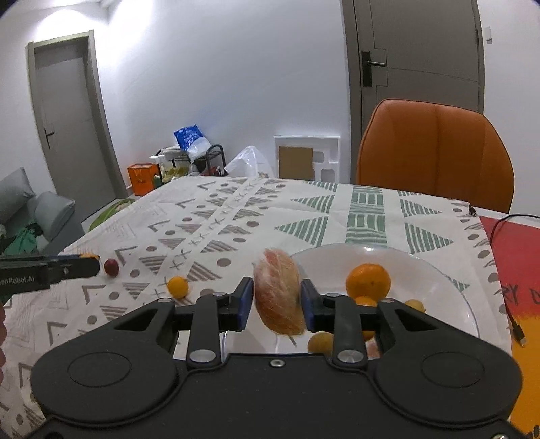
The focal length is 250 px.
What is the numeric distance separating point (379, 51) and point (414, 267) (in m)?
1.488

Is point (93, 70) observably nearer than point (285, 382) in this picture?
No

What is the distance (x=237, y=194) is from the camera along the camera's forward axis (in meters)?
0.475

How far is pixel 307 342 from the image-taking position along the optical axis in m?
0.197

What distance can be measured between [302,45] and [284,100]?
40.9 centimetres

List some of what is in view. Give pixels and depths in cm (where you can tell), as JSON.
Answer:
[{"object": "black cable", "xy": [516, 328]}, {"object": "small orange fruit", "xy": [178, 287], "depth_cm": 25.4}, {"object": "red fruit", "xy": [111, 267], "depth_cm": 29.5}, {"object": "orange chair", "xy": [435, 152], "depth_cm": 57.7}, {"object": "red mat", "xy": [513, 257]}, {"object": "glass plate", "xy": [449, 287]}]

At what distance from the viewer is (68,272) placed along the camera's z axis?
0.146 m

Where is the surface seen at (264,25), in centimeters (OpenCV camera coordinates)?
(-9.0, -131.4, 130.0)

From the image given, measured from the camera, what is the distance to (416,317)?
7.2 cm

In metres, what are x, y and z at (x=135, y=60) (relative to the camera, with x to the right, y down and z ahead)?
(-1.354, -1.548, 1.751)

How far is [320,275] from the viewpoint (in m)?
0.244

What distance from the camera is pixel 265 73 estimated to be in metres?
1.493

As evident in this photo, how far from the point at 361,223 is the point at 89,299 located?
397mm

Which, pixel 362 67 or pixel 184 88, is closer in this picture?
pixel 362 67

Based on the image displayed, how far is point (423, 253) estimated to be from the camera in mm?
274

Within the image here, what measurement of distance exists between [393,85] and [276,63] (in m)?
0.763

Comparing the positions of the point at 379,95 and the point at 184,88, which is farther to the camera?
the point at 184,88

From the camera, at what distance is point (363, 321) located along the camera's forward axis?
8.4 cm
